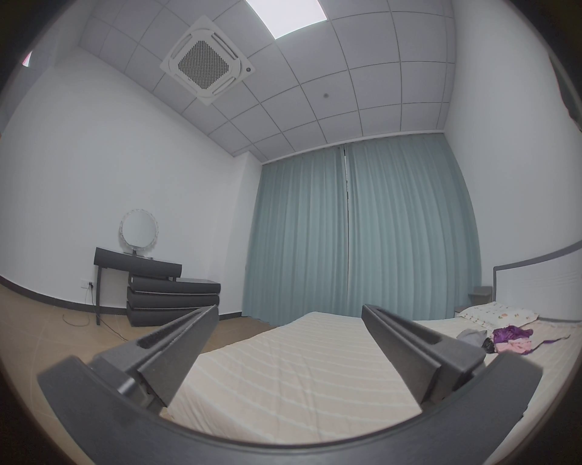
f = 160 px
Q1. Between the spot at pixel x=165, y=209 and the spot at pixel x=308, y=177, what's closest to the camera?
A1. the spot at pixel x=165, y=209

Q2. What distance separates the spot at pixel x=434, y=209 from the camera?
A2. 1.50 meters

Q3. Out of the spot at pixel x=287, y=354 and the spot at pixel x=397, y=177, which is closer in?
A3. the spot at pixel x=287, y=354

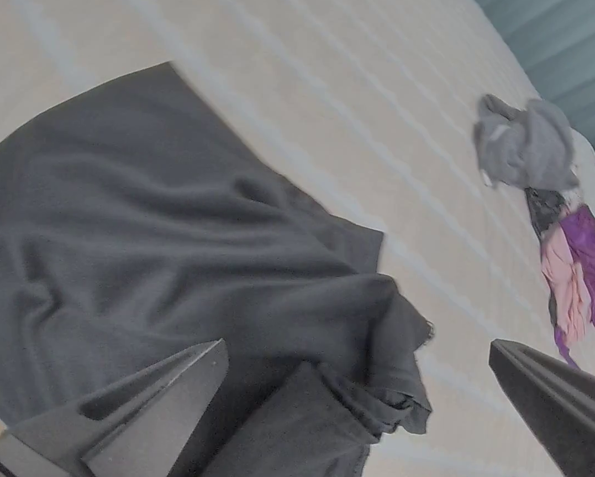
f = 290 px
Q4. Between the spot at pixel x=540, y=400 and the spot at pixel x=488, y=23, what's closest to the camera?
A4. the spot at pixel x=540, y=400

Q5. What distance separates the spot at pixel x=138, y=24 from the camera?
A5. 0.18 meters

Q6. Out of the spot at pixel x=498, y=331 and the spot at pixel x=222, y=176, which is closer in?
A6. the spot at pixel x=222, y=176

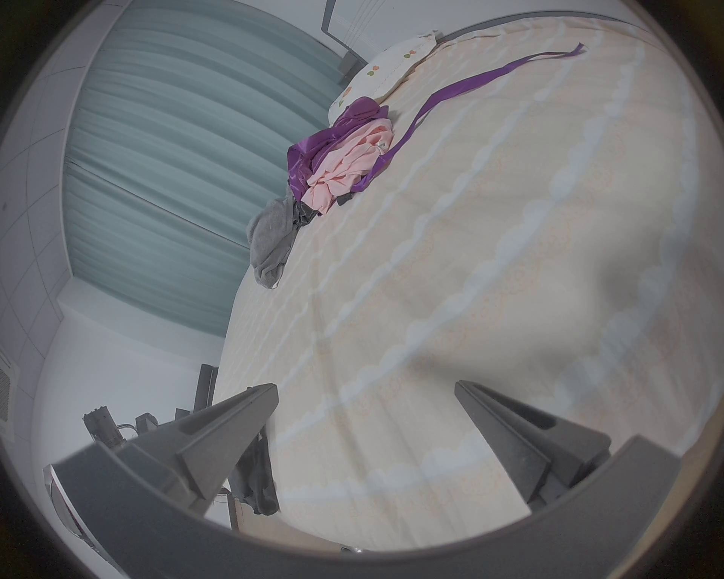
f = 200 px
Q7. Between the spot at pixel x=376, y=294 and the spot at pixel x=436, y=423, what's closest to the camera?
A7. the spot at pixel x=436, y=423

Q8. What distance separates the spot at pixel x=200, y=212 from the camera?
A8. 1.30 meters

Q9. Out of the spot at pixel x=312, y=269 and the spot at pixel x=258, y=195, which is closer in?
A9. the spot at pixel x=312, y=269

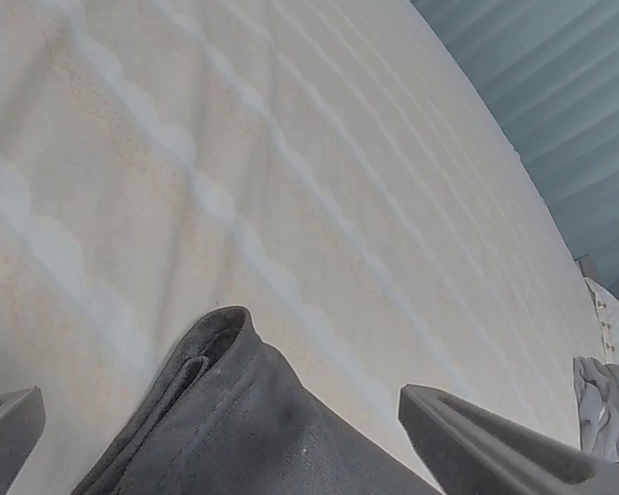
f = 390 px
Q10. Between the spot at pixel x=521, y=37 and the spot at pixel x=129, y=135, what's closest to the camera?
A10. the spot at pixel x=129, y=135

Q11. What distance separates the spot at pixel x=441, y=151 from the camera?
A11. 0.48 meters

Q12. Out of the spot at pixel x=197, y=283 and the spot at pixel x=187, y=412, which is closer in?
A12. the spot at pixel x=187, y=412

